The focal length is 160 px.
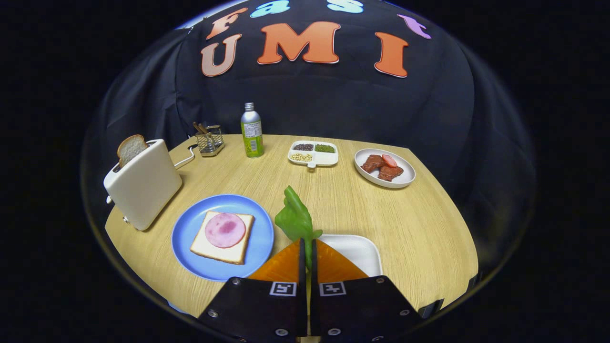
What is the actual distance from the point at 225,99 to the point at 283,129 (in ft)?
1.340

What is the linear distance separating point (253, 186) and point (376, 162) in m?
0.358

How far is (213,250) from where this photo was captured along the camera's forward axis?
19.1 centimetres

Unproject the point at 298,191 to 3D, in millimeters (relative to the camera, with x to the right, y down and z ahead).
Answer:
(-26, 36, 367)

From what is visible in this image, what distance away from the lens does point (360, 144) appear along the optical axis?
631 millimetres

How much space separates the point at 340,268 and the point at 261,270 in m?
0.054

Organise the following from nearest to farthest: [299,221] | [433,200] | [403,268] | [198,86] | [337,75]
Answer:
[299,221] < [403,268] < [433,200] < [337,75] < [198,86]

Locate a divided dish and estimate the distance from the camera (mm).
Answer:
[314,153], 496 mm

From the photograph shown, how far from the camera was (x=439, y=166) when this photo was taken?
67.7 centimetres

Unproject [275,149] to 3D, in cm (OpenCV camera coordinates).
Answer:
(-12.2, -11.6, 54.7)

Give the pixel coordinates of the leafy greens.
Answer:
[295, 219]

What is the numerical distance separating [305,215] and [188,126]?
113.8 centimetres

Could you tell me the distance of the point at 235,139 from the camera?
2.054ft

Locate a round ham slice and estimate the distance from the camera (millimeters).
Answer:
[225,230], 227 millimeters

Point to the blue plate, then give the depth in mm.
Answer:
(190,238), 208 mm

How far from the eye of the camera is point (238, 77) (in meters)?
0.573

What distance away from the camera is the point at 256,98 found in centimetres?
64.8

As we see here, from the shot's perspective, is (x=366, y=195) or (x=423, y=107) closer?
(x=366, y=195)

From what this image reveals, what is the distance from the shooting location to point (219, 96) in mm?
661

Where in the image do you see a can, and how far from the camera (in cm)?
(251, 131), 43.2 cm

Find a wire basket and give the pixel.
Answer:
[210, 140]

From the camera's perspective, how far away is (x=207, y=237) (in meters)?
0.207
